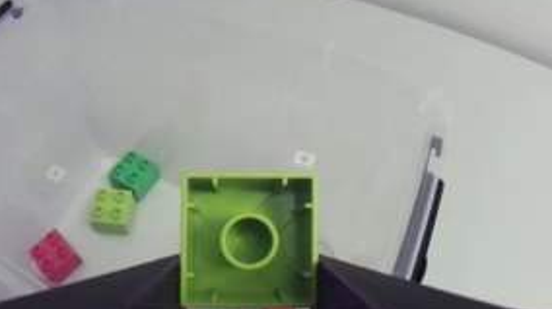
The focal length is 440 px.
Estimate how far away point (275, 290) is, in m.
0.101
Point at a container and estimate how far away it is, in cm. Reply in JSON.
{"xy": [109, 72], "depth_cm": 31.2}
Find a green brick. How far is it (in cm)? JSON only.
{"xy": [247, 210], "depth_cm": 10.7}
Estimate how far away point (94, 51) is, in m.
0.303
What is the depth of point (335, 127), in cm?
25.2
